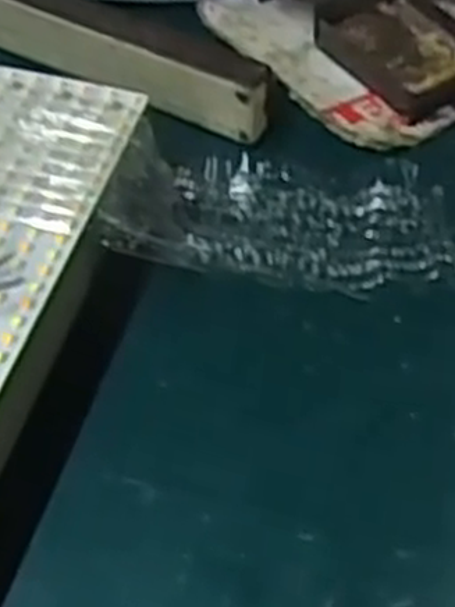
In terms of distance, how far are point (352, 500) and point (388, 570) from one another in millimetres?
24

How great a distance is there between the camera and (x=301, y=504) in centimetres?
31.8

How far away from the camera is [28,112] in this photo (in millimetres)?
374

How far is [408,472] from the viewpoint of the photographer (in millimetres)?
326

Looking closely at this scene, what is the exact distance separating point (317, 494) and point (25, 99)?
168 mm

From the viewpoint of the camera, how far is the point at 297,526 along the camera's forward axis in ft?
1.028

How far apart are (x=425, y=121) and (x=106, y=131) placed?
5.16 inches

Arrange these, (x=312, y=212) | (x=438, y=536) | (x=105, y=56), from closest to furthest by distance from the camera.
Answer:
(x=438, y=536) < (x=312, y=212) < (x=105, y=56)

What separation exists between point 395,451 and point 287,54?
0.194 metres

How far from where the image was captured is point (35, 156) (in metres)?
0.360

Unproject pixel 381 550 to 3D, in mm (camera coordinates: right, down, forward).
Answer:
(44, 70, 308)

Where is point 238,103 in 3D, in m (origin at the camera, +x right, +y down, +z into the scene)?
(0.004, -0.073, 0.408)

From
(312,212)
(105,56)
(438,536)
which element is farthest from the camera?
(105,56)

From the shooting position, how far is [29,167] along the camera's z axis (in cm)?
35.6

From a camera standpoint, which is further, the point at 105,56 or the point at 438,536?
the point at 105,56

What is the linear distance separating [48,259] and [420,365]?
0.122 m

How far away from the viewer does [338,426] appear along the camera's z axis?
0.338m

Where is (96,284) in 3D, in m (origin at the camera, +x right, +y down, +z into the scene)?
(-0.040, -0.006, 0.338)

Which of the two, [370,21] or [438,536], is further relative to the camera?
[370,21]

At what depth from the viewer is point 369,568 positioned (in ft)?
1.001

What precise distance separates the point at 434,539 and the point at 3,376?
0.130m

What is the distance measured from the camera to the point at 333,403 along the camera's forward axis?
0.342 metres
